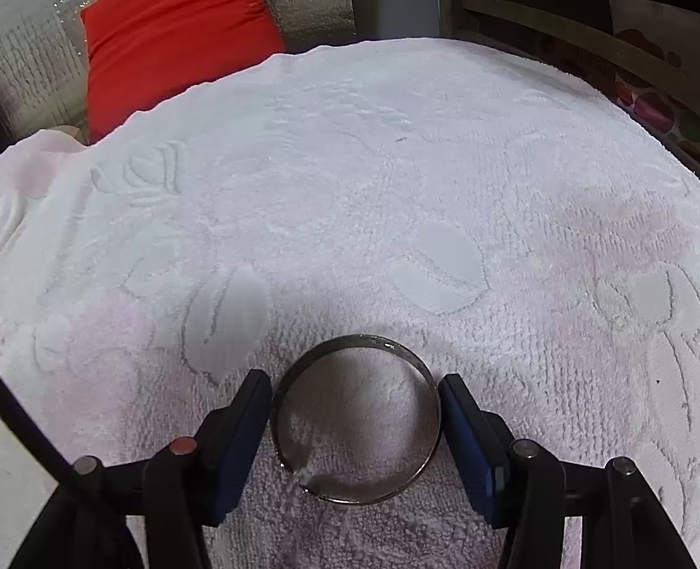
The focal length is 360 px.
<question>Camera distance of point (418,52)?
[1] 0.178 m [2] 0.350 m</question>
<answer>2</answer>
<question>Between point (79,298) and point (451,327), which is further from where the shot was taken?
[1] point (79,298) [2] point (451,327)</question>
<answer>1</answer>
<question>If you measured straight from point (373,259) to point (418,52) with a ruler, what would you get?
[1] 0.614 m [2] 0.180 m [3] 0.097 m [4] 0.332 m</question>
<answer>4</answer>
